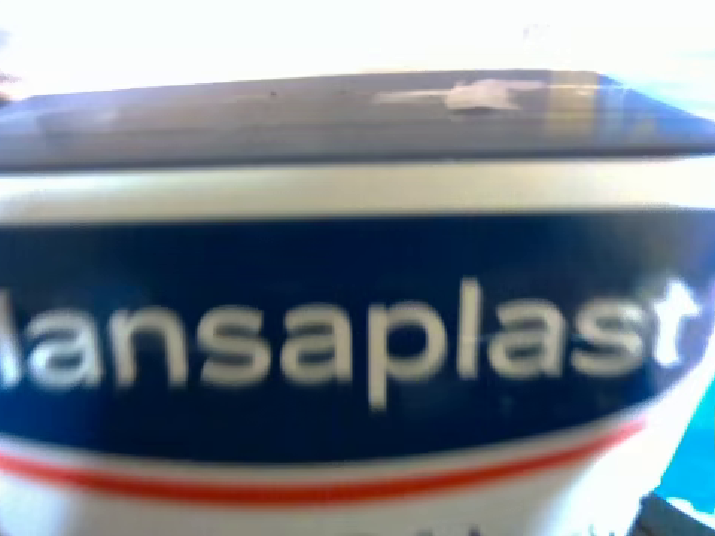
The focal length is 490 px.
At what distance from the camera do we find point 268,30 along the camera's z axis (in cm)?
14.8

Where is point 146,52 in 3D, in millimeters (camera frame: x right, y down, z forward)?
(-68, -69, 150)

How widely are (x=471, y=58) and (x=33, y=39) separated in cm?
14.1

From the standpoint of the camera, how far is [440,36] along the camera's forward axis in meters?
0.146

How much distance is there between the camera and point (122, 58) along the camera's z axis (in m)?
0.151

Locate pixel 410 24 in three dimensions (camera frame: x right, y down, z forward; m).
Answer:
(0.016, -0.073, 0.145)

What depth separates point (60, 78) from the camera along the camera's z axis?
15.3 cm

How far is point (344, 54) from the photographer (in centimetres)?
14.8

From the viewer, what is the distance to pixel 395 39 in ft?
0.480

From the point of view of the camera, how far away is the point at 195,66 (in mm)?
151

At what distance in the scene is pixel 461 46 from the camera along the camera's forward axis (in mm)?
146

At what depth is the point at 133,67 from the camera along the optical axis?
0.499ft

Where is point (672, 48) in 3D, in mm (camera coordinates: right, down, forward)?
(91, -64, 144)
